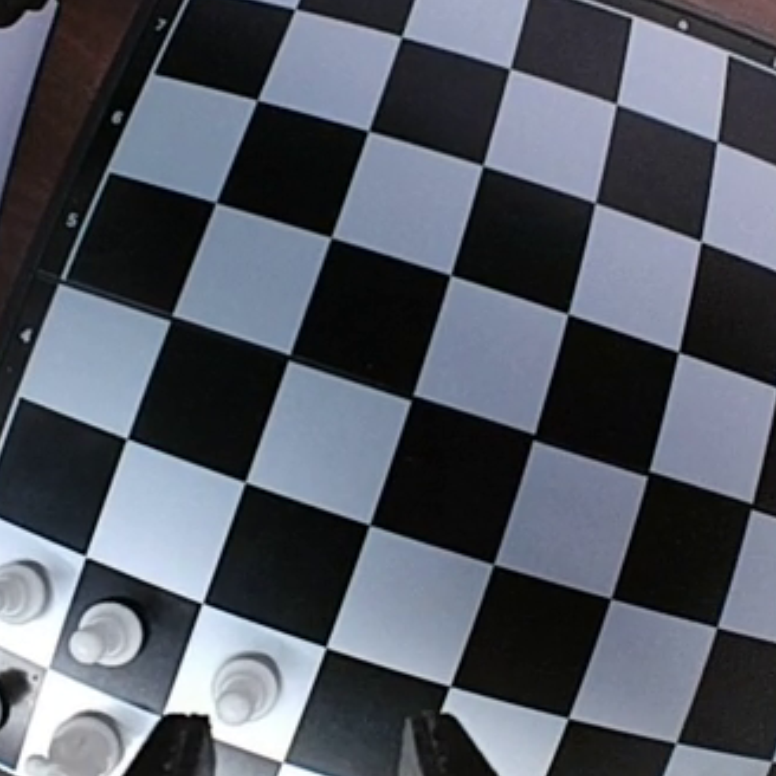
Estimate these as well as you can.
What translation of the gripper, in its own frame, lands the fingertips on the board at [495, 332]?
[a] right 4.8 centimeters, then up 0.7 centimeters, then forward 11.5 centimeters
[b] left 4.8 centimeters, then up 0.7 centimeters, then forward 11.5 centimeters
[a] right 4.8 centimeters, then up 0.7 centimeters, then forward 11.5 centimeters
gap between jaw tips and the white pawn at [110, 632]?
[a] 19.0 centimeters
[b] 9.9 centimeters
[b] 9.9 centimeters
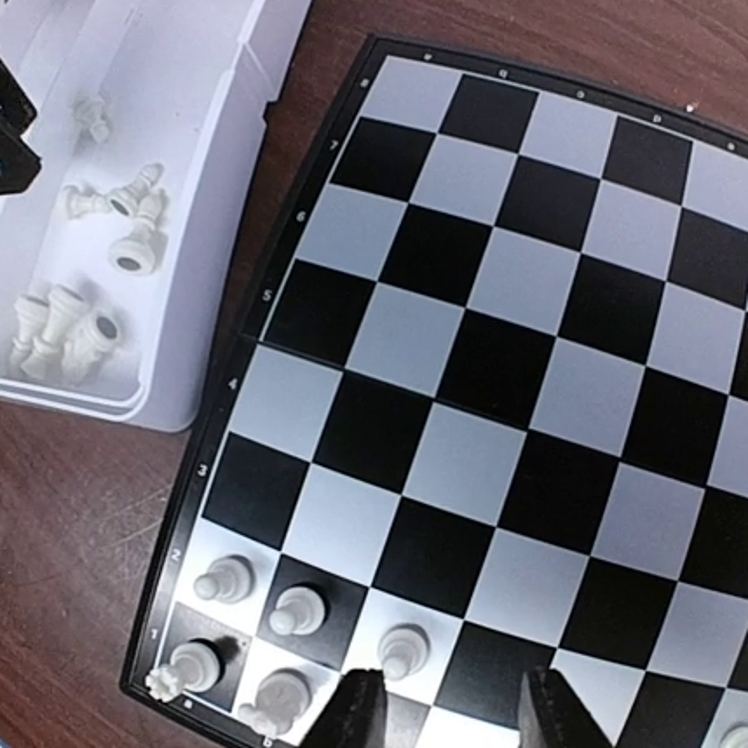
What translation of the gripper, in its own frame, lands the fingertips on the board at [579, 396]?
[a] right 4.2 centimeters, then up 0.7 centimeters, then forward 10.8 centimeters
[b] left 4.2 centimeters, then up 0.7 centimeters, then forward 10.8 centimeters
[a] right 4.2 centimeters, then up 0.7 centimeters, then forward 10.8 centimeters
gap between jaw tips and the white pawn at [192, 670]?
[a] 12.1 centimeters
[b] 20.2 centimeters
[a] 12.1 centimeters
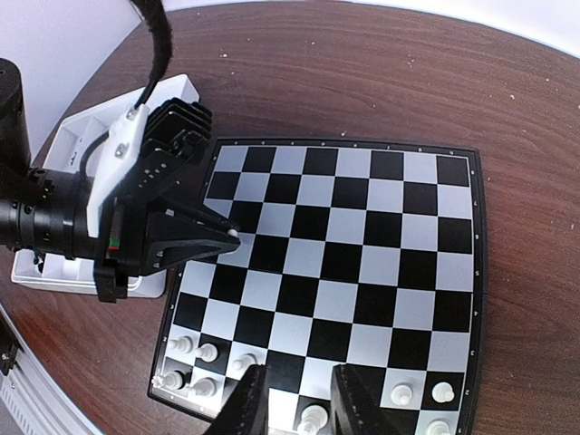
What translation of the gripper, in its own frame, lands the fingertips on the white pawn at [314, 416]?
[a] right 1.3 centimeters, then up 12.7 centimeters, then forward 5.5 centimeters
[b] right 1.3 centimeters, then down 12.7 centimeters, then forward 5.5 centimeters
[b] right 1.3 centimeters, then down 12.7 centimeters, then forward 5.5 centimeters
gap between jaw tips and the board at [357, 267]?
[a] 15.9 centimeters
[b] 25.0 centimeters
[a] 15.9 centimeters
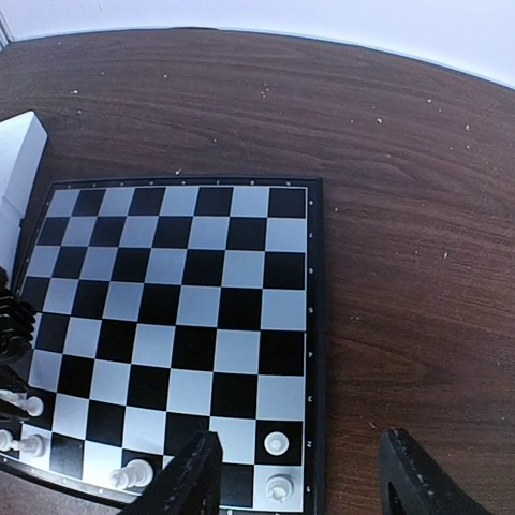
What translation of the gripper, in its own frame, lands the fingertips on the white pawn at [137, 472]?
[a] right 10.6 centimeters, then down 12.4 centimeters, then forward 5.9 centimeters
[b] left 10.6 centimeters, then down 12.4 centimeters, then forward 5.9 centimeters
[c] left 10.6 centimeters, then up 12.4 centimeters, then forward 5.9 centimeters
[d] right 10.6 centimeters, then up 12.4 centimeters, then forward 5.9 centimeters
[b] left 10.6 centimeters, then down 12.4 centimeters, then forward 5.9 centimeters
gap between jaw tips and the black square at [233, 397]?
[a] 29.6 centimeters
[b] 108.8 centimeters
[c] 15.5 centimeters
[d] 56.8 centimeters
[c] 15.5 centimeters
